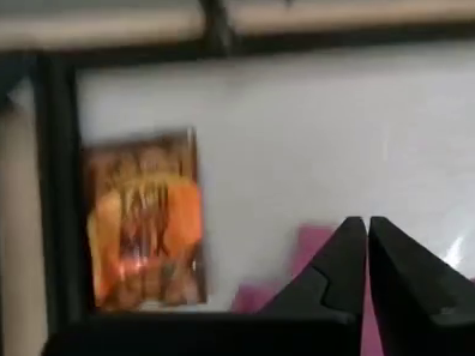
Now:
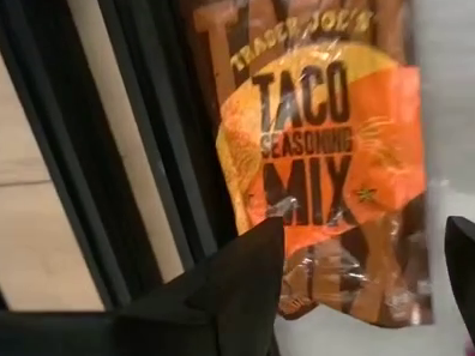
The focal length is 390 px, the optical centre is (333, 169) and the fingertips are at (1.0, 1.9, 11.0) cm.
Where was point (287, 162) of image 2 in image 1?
[133, 227]
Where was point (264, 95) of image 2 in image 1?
[123, 197]
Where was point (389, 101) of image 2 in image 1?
[187, 200]
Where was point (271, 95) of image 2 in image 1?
[127, 197]
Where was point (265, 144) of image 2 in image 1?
[122, 219]
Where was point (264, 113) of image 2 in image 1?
[122, 205]
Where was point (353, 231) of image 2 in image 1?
[169, 255]
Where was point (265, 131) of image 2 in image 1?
[122, 213]
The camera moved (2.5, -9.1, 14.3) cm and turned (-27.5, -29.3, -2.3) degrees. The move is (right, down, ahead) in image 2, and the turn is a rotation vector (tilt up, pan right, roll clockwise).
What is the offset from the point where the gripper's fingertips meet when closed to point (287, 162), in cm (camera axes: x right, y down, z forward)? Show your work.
Match in image 1: (133, 227)
Lens distortion: small
Corrected for the turn = (133, 227) rotated by (27.5, 29.3, 2.3) degrees = (349, 31)
Shift in y = 31 - 162 = -131 px
Pixels from centre = 31 - 169 = -138 px
Depth = (focal length * move down - pixels from centre * move ahead) / shift = (390 * (-9.1) - (-138) * 14.3) / (-131) = (-3549 - (-1973.4)) / (-131) = -1575.6 / (-131) = 12.0 cm
Right of the camera = (x - centre x) * depth / focal length = (287 - 333) * 12.0 / 390 = -1.4 cm
Down from the camera = (y - centre y) * depth / focal length = (162 - 169) * 12.0 / 390 = -0.2 cm
Offset = (right, down, depth) - fingertips = (-1.4, -0.2, 12.0) - (1.0, 1.9, 11.0) = (-2.4, -2.1, 1.0) cm
Between the fingers? no
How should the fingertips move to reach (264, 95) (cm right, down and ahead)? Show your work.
Match in image 1: (123, 197)
Lens distortion: small
Corrected for the turn = (123, 197) rotated by (27.5, 29.3, 2.3) degrees = (339, 1)
Shift in y = 1 - 95 = -94 px
Pixels from centre = 1 - 169 = -168 px
Depth = (focal length * move down - pixels from centre * move ahead) / shift = (390 * (-9.1) - (-168) * 14.3) / (-94) = (-3549 - (-2402.4)) / (-94) = -1146.6 / (-94) = 12.2 cm
Right of the camera = (x - centre x) * depth / focal length = (264 - 333) * 12.2 / 390 = -2.2 cm
Down from the camera = (y - centre y) * depth / focal length = (95 - 169) * 12.2 / 390 = -2.3 cm
Offset = (right, down, depth) - fingertips = (-2.2, -2.3, 12.2) - (1.0, 1.9, 11.0) = (-3.2, -4.2, 1.2) cm
Between the fingers? no
